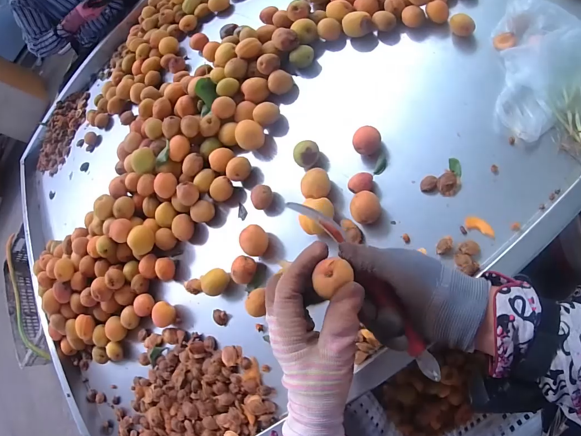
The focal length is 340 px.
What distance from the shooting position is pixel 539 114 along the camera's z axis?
0.342 m

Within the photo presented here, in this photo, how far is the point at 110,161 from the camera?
0.702 meters

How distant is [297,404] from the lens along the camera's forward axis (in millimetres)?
246

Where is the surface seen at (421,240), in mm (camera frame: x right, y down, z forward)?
(153, 24, 380)

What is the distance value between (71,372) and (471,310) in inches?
28.88

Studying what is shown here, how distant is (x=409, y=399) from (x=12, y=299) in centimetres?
163.0

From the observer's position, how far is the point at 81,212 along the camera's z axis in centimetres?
69.4

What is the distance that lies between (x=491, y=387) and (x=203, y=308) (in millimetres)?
394

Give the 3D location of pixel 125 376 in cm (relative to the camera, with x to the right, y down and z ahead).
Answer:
(-30.4, 27.1, 51.5)

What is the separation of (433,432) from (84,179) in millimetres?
996

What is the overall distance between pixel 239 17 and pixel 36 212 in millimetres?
749

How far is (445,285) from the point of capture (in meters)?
0.230

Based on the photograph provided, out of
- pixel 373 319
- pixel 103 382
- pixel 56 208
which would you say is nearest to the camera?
pixel 373 319

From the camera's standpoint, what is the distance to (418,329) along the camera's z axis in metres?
0.254

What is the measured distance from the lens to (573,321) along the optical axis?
193 mm

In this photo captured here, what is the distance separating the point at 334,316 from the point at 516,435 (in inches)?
17.83

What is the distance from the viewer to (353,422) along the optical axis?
1.673 ft

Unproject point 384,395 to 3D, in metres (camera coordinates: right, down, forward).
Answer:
(0.207, 0.395, 0.671)

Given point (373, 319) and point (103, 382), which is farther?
point (103, 382)

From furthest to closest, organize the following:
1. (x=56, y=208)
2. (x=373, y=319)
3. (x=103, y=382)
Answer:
(x=56, y=208) > (x=103, y=382) > (x=373, y=319)

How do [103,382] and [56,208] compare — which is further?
[56,208]

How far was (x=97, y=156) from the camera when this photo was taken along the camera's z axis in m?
0.716
